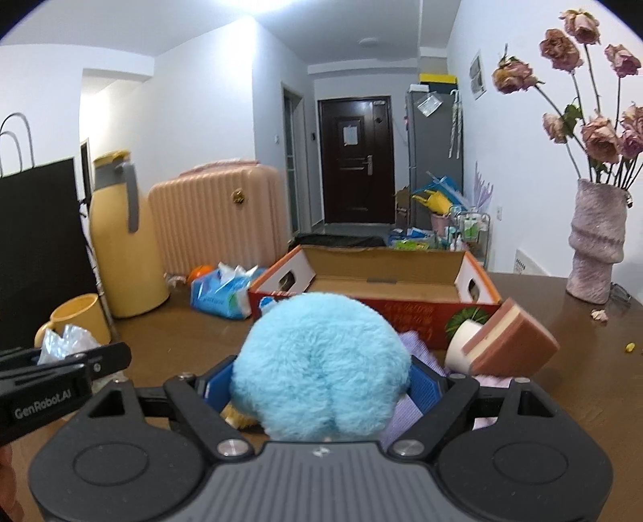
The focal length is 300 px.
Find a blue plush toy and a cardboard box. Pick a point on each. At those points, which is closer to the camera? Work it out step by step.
Blue plush toy: at (322, 367), depth ≈ 12.4 cm
Cardboard box: at (425, 292), depth ≈ 52.3 cm
Compare the depths: 12.4 < 52.3
Answer: blue plush toy
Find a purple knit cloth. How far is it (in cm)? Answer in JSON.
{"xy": [407, 414], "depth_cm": 21.6}
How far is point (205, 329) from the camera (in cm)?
44.4
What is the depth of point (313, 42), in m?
2.850
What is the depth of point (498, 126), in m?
1.437
